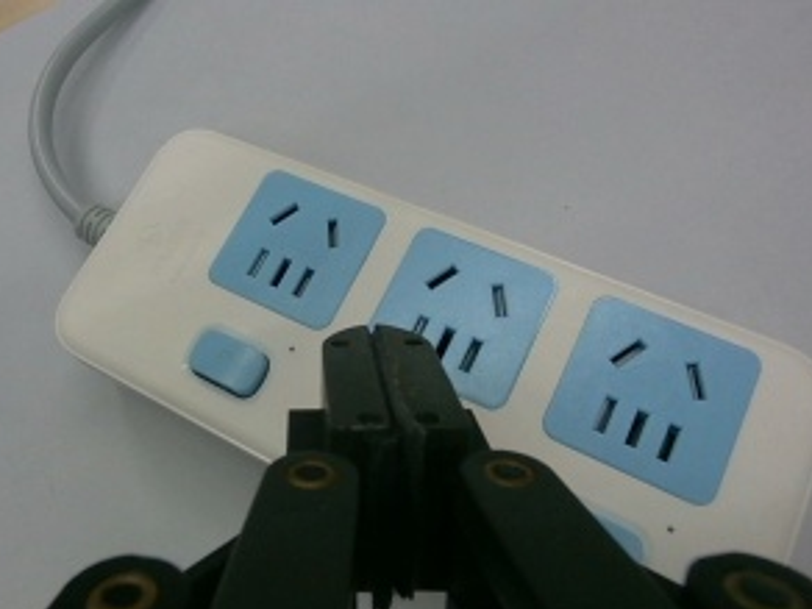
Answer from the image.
How wide does the hand have to open to take the blue switch near 229,362? Looks like 1.1 cm.
Quick question, how long is the blue switch near 229,362? Probably 1.8 cm.
Give me the depth of the power strip near 254,257. It's roughly 14.7 cm from the lens.
Calculate the distance from the blue switch near 229,362 to the power strip near 254,257. Around 2.7 cm.
